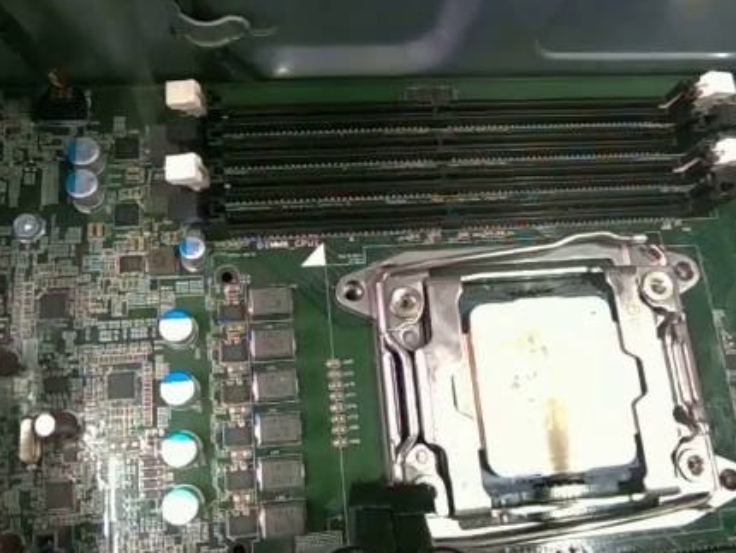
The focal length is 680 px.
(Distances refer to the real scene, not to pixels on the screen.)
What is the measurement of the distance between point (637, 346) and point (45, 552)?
0.496 ft

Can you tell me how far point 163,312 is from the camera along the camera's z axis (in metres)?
0.172

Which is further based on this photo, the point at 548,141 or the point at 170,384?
the point at 548,141

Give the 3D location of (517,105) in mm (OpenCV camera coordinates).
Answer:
(43, -50, 197)

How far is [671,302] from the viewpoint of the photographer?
18.7 cm

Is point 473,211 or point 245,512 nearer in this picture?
point 245,512

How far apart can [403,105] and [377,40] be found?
19 mm

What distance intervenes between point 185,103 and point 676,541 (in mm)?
167

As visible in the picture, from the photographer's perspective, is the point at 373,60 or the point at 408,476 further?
the point at 373,60

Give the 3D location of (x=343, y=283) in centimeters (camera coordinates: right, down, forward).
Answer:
(-0.7, 0.2, 17.9)

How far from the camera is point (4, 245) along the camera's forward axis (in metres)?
0.171

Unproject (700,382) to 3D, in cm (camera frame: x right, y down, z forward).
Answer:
(9.1, 2.9, 18.8)

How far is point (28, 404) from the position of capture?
0.162 m

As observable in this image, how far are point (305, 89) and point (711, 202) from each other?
11.9 cm

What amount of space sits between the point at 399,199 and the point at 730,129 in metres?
0.096

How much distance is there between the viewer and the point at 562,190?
195mm

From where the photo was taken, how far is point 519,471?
0.549ft

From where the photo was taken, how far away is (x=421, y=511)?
0.149 meters

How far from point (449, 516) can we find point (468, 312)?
5.0 centimetres

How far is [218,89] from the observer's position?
0.189 m

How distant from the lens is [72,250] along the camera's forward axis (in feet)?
0.567
